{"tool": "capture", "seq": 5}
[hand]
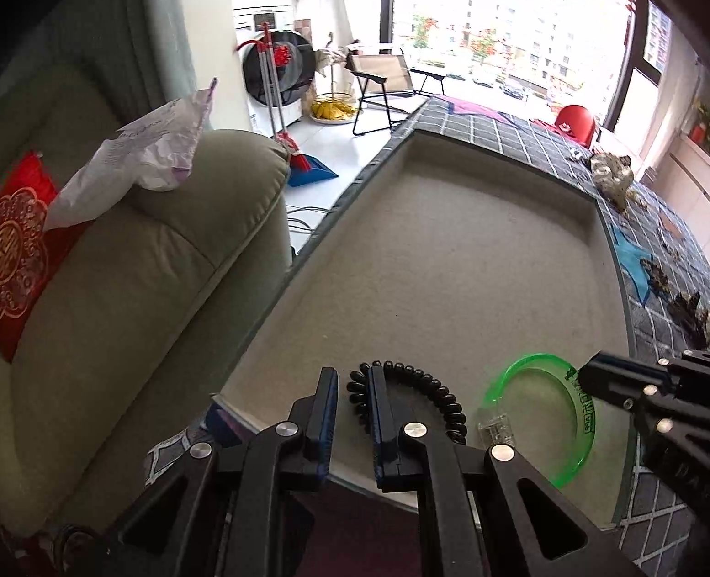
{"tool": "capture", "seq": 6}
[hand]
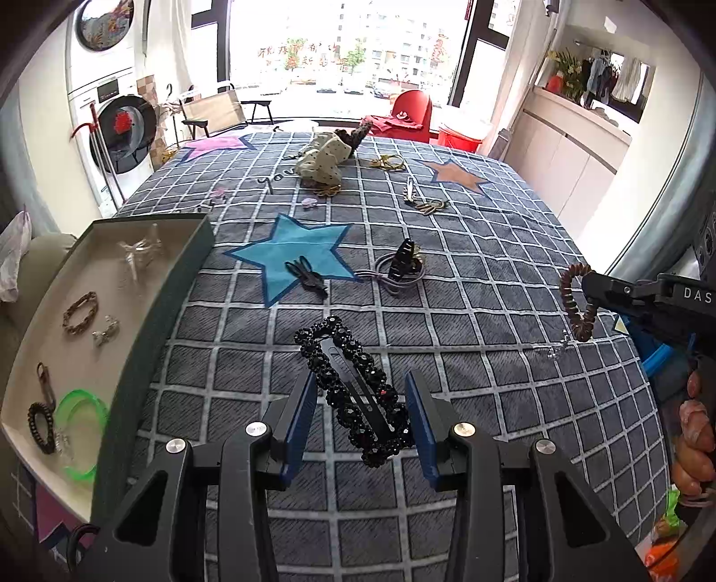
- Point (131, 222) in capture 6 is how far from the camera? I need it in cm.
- 23.3 cm
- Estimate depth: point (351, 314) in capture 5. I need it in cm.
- 15.8 cm
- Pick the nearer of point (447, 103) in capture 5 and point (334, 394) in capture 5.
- point (334, 394) in capture 5
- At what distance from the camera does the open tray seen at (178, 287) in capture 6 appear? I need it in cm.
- 20.2 cm
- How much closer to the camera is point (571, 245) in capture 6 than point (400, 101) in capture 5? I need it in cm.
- 97.5 cm
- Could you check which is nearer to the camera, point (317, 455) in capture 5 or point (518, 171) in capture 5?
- point (317, 455) in capture 5
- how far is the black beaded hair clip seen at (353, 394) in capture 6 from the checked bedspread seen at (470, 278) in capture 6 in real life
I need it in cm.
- 20.1 cm
